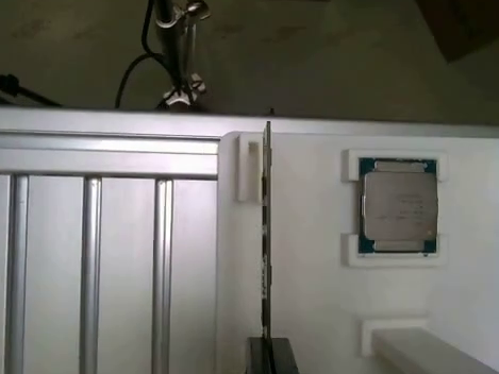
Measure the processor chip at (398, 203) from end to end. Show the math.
Physical size ≈ 5.0 cm
Endpoints: (398, 159), (398, 252)
Apparent size = 252 − 159 = 93 px
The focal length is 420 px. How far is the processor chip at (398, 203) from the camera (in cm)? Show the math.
Depth = focal length × physical size / apparent size = 420 × 5.0 / 93 = 22.6 cm
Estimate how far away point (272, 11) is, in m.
1.125
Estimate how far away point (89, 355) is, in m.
0.231
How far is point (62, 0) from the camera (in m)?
1.070
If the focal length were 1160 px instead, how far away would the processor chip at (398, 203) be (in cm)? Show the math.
Depth = focal length × physical size / apparent size = 1160 × 5.0 / 93 = 62.4 cm
